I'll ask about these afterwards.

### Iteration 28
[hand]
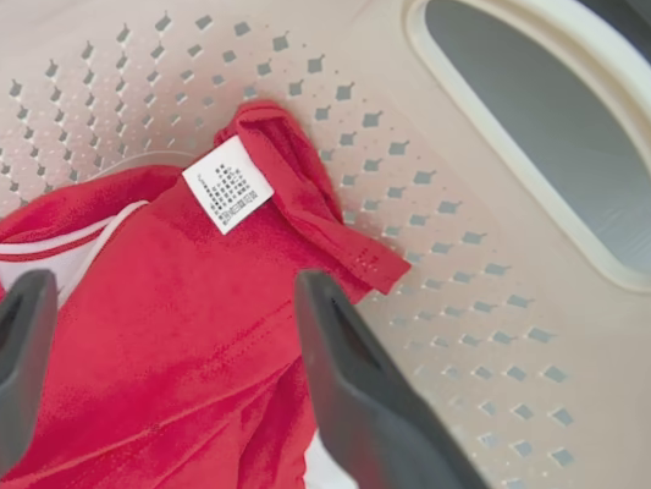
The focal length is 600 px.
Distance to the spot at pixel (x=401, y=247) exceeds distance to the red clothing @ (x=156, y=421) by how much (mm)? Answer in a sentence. How much farther the spot at pixel (x=401, y=247) is than the red clothing @ (x=156, y=421) from the camera: 47 mm.
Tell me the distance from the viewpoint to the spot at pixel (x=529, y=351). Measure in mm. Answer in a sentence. The distance between the lens and the spot at pixel (x=529, y=351) is 192 mm.
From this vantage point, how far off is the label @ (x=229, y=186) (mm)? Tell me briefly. The camera is separated from the label @ (x=229, y=186) by 185 mm.
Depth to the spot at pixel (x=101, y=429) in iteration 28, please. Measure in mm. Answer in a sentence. The camera sees the spot at pixel (x=101, y=429) in iteration 28 at a depth of 161 mm.
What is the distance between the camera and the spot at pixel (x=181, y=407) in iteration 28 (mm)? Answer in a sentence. The range from the camera to the spot at pixel (x=181, y=407) in iteration 28 is 170 mm.

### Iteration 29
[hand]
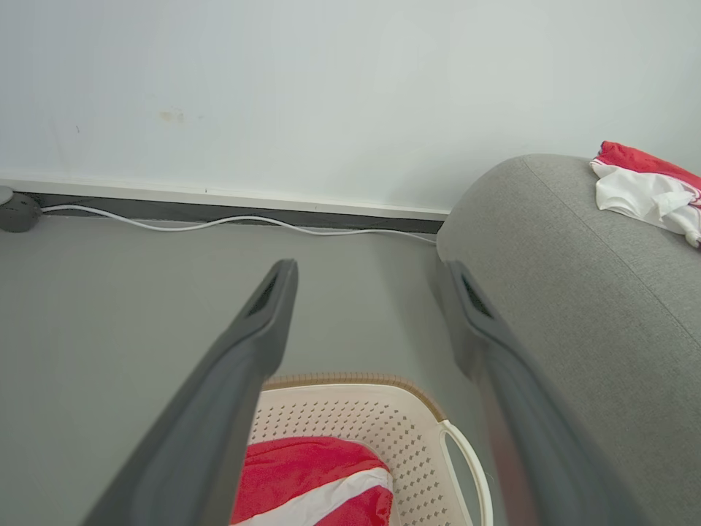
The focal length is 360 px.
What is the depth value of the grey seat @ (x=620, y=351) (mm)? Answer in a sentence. Along the camera's viewing axis, the grey seat @ (x=620, y=351) is 344 mm out.
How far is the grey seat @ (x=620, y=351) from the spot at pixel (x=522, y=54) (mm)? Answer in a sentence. The actual distance between the grey seat @ (x=620, y=351) and the spot at pixel (x=522, y=54) is close to 443 mm.
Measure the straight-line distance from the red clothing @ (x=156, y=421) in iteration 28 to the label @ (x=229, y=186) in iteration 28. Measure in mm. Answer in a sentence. Going straight from the red clothing @ (x=156, y=421) in iteration 28 to the label @ (x=229, y=186) in iteration 28 covers 74 mm.

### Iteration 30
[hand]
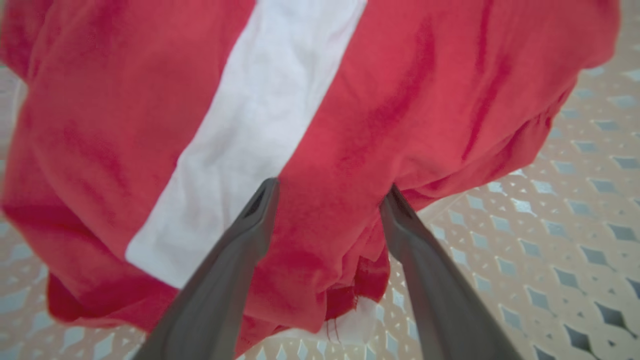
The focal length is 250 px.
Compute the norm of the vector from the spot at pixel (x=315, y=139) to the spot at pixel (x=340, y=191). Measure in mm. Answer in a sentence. The direct distance between the spot at pixel (x=315, y=139) and the spot at pixel (x=340, y=191) works out to 24 mm.
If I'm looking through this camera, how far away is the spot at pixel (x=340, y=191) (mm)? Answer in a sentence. The distance from the camera to the spot at pixel (x=340, y=191) is 102 mm.

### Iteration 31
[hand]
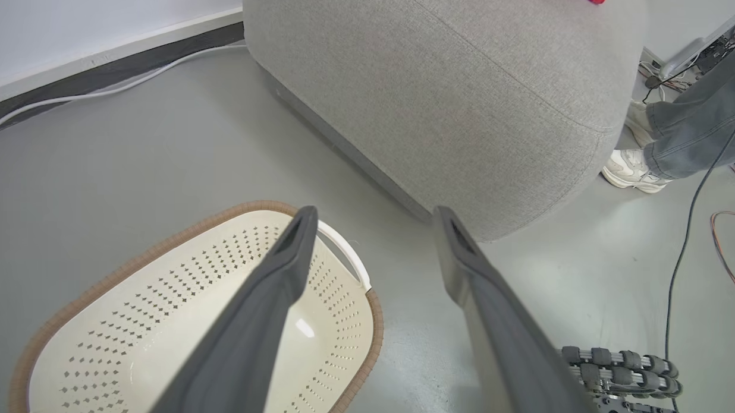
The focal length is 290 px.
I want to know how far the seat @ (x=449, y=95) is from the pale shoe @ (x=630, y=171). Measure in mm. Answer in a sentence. The distance from the seat @ (x=449, y=95) to the pale shoe @ (x=630, y=171) is 682 mm.
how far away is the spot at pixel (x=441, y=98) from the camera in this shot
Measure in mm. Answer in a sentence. Looking through the camera, the spot at pixel (x=441, y=98) is about 299 mm away.
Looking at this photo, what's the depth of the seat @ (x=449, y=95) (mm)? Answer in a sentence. The distance between the lens and the seat @ (x=449, y=95) is 294 mm.
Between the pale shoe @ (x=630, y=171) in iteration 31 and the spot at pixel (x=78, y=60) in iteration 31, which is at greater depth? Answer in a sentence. Between the pale shoe @ (x=630, y=171) in iteration 31 and the spot at pixel (x=78, y=60) in iteration 31, the more distant from the lens is the pale shoe @ (x=630, y=171) in iteration 31.
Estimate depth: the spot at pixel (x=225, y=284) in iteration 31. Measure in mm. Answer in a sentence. The camera sees the spot at pixel (x=225, y=284) in iteration 31 at a depth of 366 mm.

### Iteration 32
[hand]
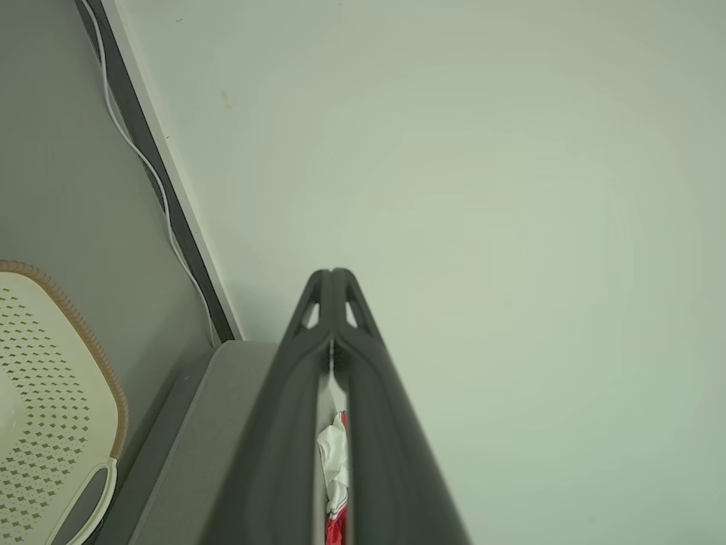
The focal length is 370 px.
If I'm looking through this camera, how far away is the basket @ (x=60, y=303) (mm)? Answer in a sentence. The estimated depth of the basket @ (x=60, y=303) from the camera is 305 mm.
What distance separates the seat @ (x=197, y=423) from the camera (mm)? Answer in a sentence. Along the camera's viewing axis, the seat @ (x=197, y=423) is 562 mm out.
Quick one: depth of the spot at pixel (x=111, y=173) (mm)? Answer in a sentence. The distance between the lens and the spot at pixel (x=111, y=173) is 524 mm.
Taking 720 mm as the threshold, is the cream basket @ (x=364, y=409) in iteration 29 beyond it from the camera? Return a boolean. false
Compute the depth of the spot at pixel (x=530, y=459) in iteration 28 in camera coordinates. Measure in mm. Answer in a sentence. The z-distance from the camera to the spot at pixel (x=530, y=459) in iteration 28 is 183 mm.
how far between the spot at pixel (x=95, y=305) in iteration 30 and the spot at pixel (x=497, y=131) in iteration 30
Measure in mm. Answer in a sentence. A straight line from the spot at pixel (x=95, y=305) in iteration 30 to the spot at pixel (x=497, y=131) in iteration 30 would be 184 mm long.
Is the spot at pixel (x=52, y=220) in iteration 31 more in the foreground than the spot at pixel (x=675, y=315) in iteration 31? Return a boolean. true
